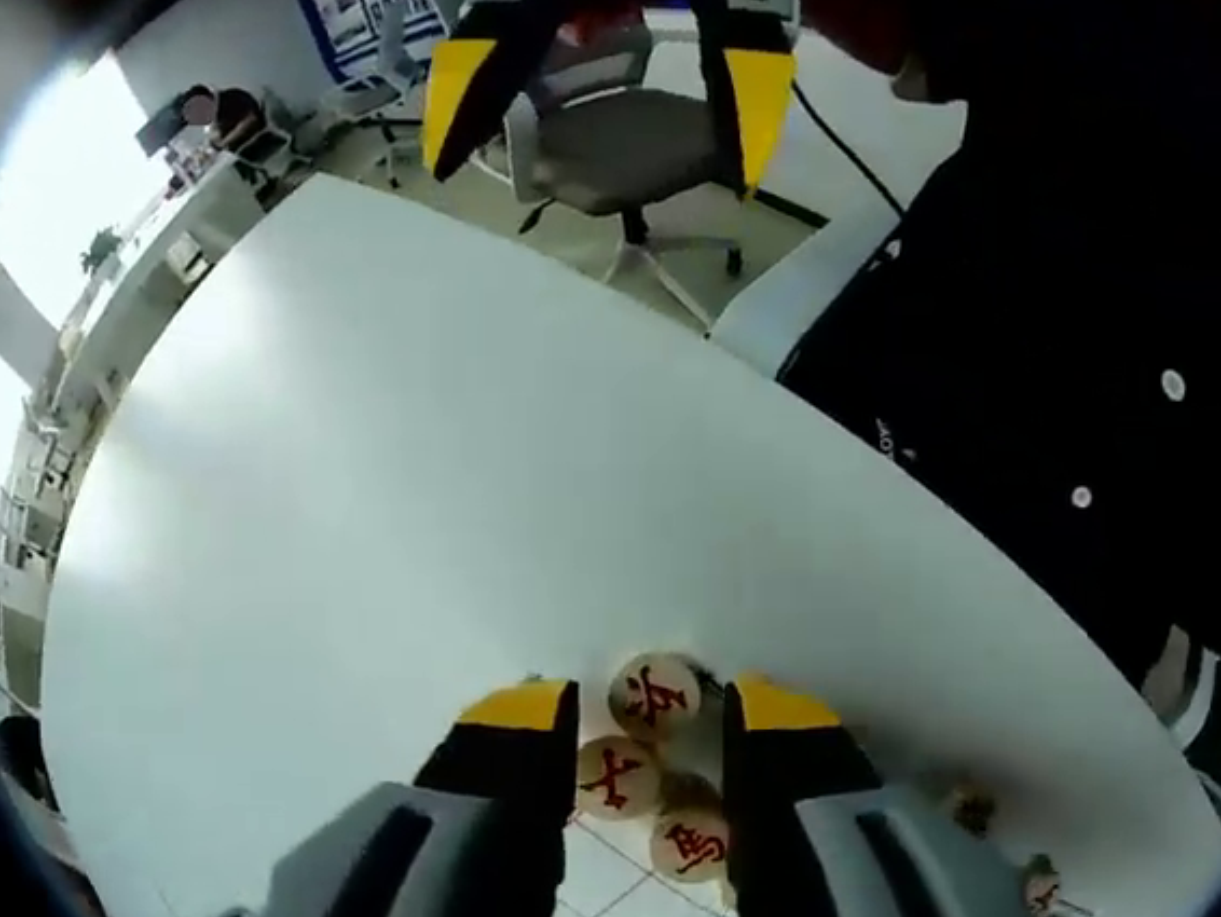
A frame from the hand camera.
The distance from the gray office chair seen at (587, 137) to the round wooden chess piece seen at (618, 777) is 0.93 m.
